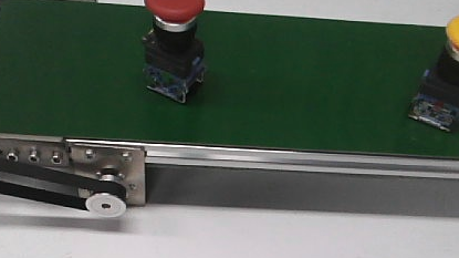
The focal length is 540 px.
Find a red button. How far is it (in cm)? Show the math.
Location: (176, 1)
Edges: (145, 2), (204, 2)
Apparent size = 204 - 145 = 59 px
True size ≈ 3.7 cm
Distance from the camera = focal length · true size / apparent size = 540 · 3.7 / 59 = 33.9 cm
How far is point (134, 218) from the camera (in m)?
0.412
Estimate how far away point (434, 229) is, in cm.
43.0
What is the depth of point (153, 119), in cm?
38.0
